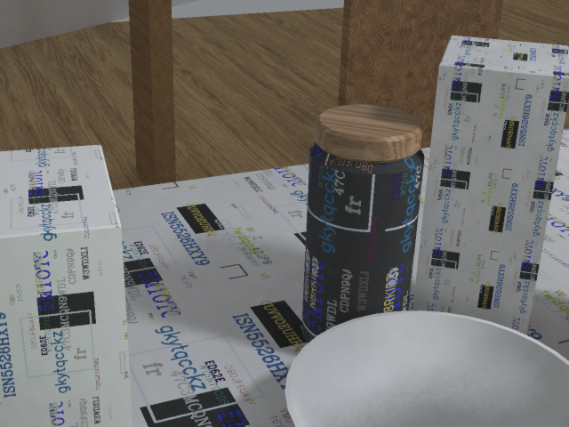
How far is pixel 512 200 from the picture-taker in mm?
493

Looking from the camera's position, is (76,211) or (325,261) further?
(325,261)

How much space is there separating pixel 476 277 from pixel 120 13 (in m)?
4.356

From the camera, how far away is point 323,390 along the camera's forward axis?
481 millimetres

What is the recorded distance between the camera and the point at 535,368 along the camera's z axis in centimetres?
49.0

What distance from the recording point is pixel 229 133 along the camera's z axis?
3075mm

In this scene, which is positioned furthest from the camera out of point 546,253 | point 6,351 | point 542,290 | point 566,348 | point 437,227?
point 546,253

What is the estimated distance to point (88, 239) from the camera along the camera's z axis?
1.087 feet

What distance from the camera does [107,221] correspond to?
1.099ft

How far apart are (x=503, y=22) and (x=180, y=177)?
9.185 feet

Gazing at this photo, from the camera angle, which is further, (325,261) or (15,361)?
(325,261)

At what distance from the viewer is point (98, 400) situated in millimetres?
363

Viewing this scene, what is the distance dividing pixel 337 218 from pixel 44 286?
204 mm

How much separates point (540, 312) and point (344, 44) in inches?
69.61

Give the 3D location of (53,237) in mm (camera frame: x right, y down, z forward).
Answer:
(-87, 9, 327)

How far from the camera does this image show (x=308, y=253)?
0.528 meters

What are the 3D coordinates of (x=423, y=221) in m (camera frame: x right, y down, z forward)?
(0.082, 0.005, 0.513)
